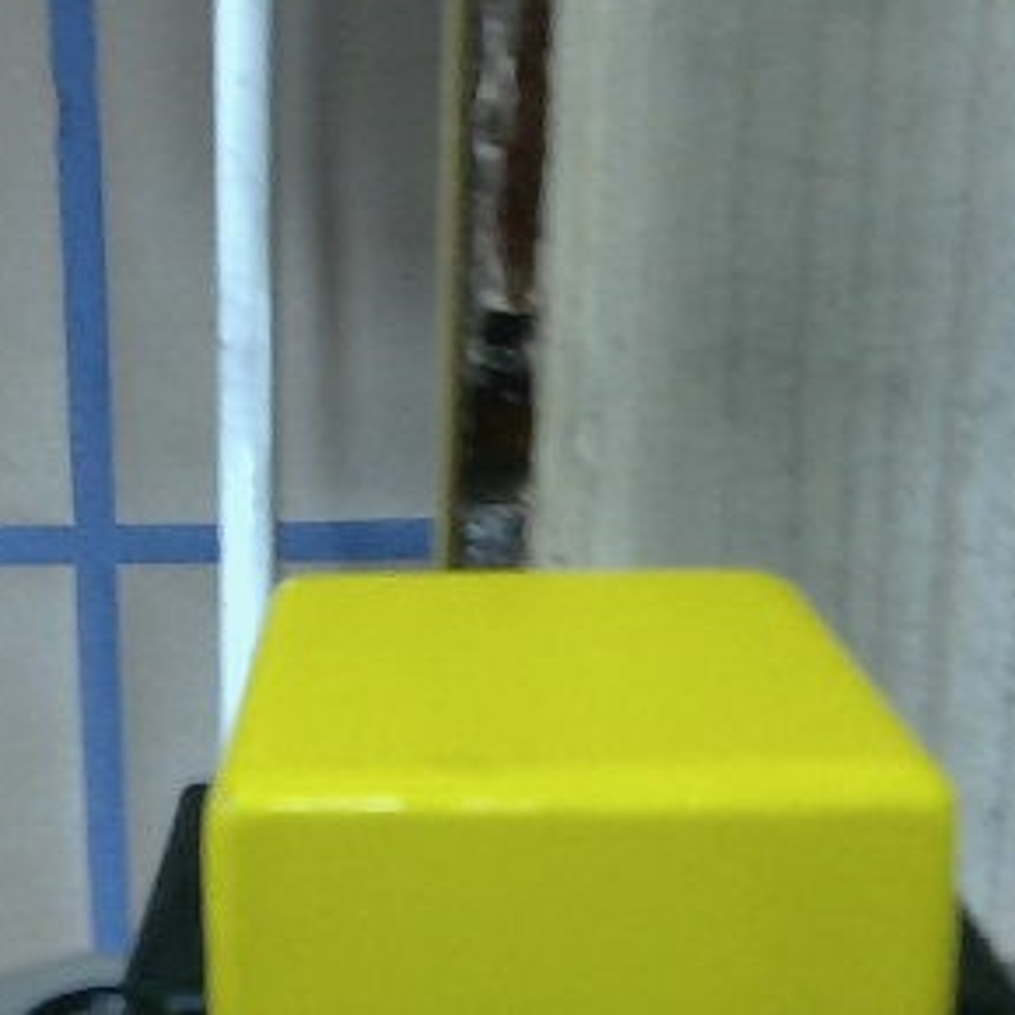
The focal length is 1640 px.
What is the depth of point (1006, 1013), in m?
0.115
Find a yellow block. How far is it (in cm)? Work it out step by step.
Position in the image: (582, 901)
Edge pixels: (208, 881), (950, 881)
Span in pixels = 950 − 208 = 742 px
Real span ≈ 5.1 cm
Depth = focal length × real span / span in pixels = 1640 × 5.1 / 742 = 11.3 cm
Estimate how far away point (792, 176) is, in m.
0.223
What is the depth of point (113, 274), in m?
0.389
